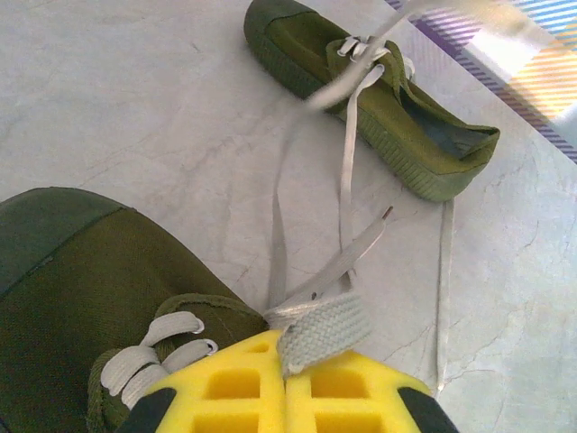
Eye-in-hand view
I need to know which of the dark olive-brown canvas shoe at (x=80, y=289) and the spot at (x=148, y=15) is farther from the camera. the spot at (x=148, y=15)
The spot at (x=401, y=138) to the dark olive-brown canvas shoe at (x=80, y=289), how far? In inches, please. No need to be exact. around 10 in
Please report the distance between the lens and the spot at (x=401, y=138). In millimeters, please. around 294 mm
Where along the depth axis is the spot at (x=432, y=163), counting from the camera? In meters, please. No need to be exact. around 0.29 m
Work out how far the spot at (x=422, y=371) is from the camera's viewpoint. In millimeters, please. around 235 mm
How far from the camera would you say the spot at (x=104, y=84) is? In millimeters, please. around 262 mm
